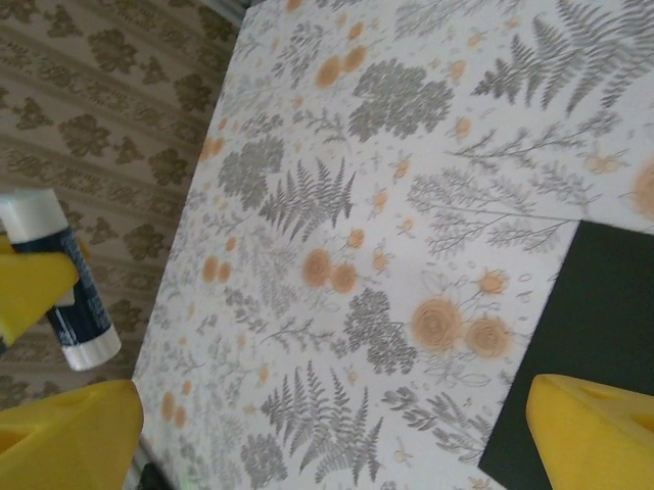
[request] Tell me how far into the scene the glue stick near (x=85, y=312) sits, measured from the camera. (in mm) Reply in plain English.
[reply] The depth of the glue stick near (x=85, y=312) is 195 millimeters.
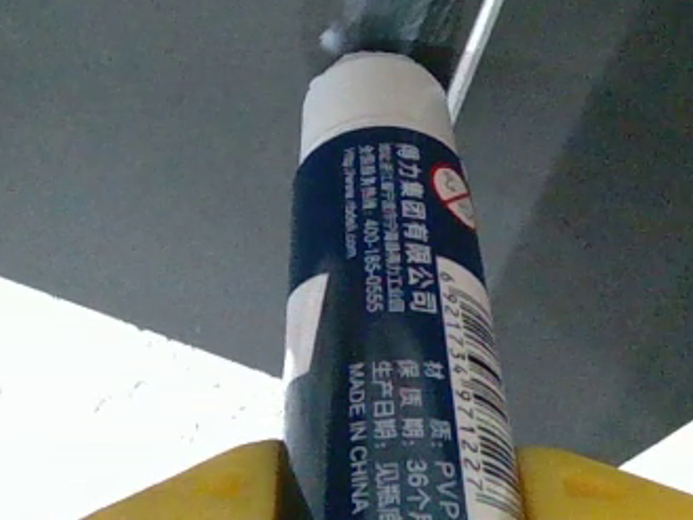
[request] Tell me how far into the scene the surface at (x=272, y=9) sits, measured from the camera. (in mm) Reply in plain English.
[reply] The depth of the surface at (x=272, y=9) is 126 millimeters.
